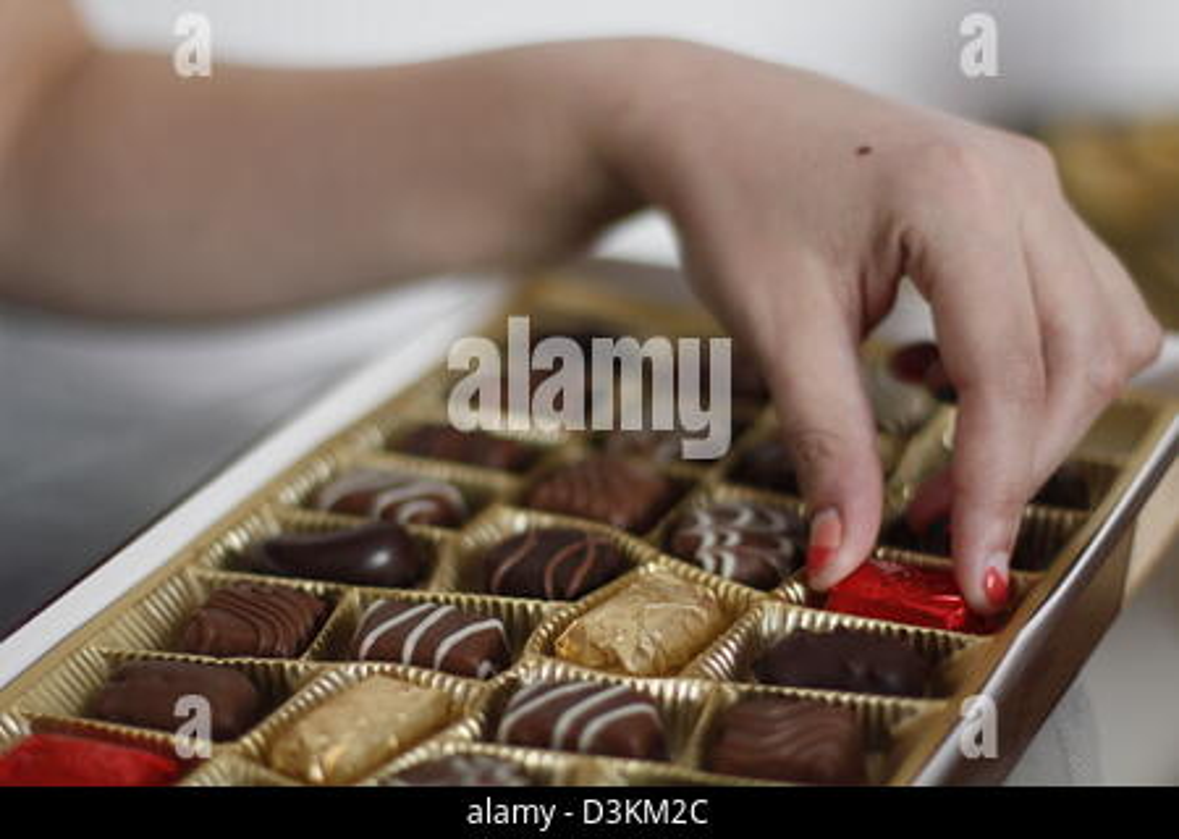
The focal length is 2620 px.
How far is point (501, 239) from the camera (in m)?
0.64
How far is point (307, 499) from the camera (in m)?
0.58
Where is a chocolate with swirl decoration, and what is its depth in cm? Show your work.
Position in the image: (585, 719)
Opposite edges: (504, 711), (661, 727)
Apparent size = √((661 - 504)² + (727 - 711)²) = 158 px
Physical size ≈ 2.8 cm
Depth = focal length · physical size / apparent size = 2620 · 2.8 / 158 = 46.4 cm
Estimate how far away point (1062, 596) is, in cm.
49.7
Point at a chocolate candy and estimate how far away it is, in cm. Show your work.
Position in the image: (360, 730)
Opposite edges: (271, 764), (446, 696)
Apparent size = √((446 - 271)² + (764 - 696)²) = 188 px
Physical size ≈ 3.4 cm
Depth = focal length · physical size / apparent size = 2620 · 3.4 / 188 = 47.4 cm
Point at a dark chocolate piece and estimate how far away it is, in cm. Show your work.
Position in the image: (344, 557)
Opposite edges: (250, 554), (425, 557)
Apparent size = √((425 - 250)² + (557 - 554)²) = 175 px
Physical size ≈ 3.6 cm
Depth = focal length · physical size / apparent size = 2620 · 3.6 / 175 = 53.9 cm
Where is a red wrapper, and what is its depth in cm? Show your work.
Position in the image: (907, 599)
Opposite edges: (837, 585), (994, 622)
Apparent size = √((994 - 837)² + (622 - 585)²) = 161 px
Physical size ≈ 3.2 cm
Depth = focal length · physical size / apparent size = 2620 · 3.2 / 161 = 52.1 cm
